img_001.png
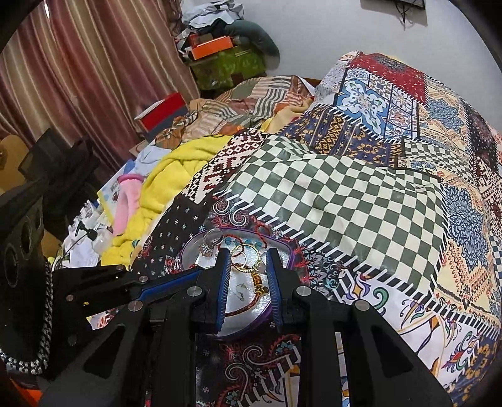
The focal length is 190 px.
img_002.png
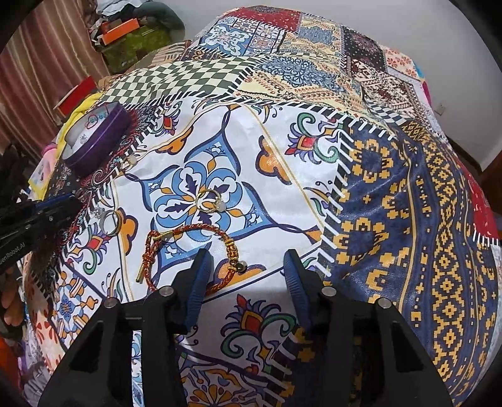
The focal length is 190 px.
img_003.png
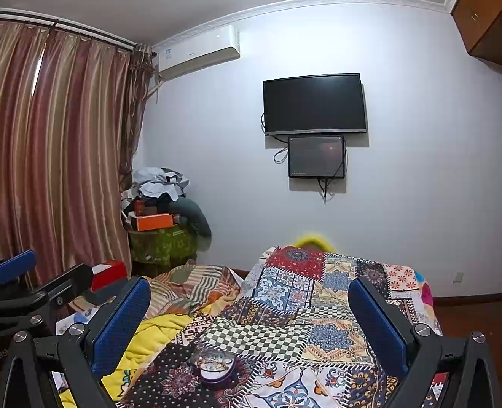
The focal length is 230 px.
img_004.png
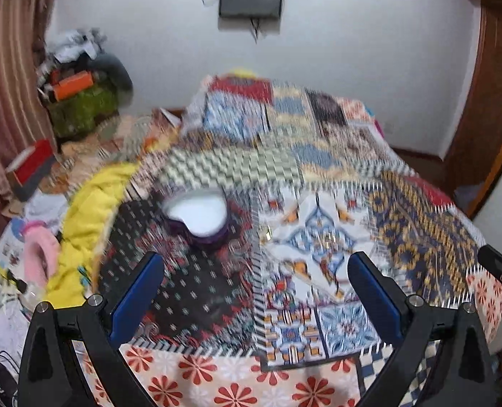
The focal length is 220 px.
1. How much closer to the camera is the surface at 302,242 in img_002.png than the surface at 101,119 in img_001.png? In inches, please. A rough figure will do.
38 inches
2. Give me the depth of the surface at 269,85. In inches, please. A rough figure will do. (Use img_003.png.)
about 64 inches
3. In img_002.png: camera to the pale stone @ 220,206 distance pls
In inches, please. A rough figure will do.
about 6 inches
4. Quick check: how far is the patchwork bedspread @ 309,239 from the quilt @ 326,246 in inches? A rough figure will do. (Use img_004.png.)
about 1 inch
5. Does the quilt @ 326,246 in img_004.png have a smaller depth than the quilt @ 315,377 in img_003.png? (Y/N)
Y
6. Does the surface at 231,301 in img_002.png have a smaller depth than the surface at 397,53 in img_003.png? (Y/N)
Y
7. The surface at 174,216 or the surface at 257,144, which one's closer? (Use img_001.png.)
the surface at 174,216
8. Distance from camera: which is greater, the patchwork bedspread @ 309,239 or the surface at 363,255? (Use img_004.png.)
the patchwork bedspread @ 309,239
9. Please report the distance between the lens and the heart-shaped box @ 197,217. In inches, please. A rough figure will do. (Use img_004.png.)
about 12 inches
